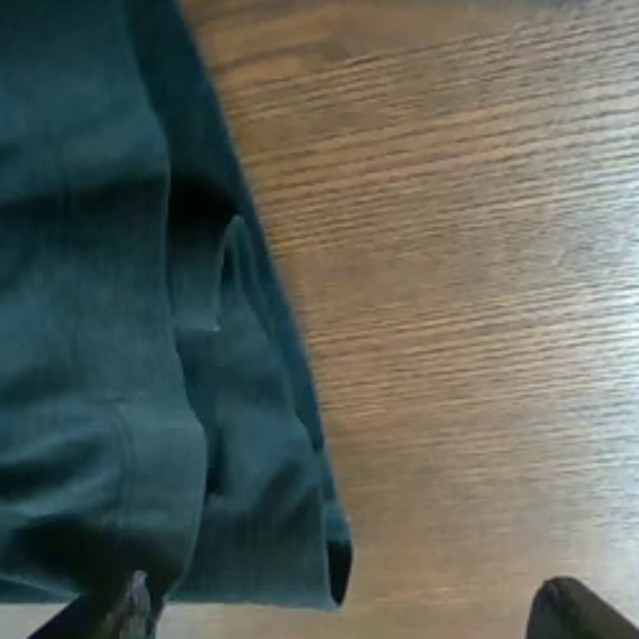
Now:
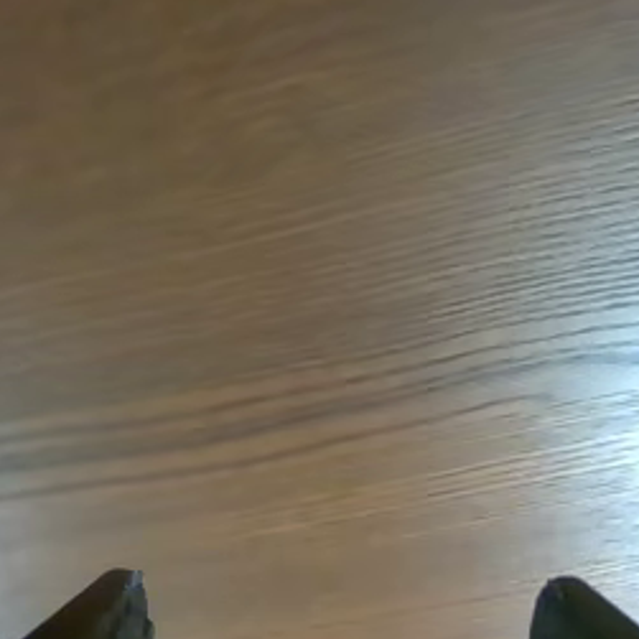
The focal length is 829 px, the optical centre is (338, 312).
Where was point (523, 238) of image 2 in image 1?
out of view
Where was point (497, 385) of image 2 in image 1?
[265, 27]
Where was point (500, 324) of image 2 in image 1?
out of view
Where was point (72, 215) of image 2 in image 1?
out of view
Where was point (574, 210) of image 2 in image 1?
out of view
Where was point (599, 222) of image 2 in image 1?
out of view
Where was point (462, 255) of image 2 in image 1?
out of view
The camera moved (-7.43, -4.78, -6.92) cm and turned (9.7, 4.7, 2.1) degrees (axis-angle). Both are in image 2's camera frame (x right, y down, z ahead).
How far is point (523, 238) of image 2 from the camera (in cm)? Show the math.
In image 1: out of view, so can't triangulate
Depth ≈ 21.4 cm
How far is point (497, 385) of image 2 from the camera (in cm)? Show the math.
In image 1: (265, 27)
Lens distortion: small
With the camera's turn undone = (265, 27) rotated by (-9.7, -4.7, -2.1) degrees = (193, 178)
Shift in x = 193 - 497 = -304 px
Pixels from centre = 193 - 338 = -145 px
Depth = (focal length * move right - pixels from centre * move ahead) / shift = (829 * (-7.43) - (-145) * (-6.92)) / (-304) = (-6159.47 - 1003.4) / (-304) = -7162.87 / (-304) = 23.6 cm
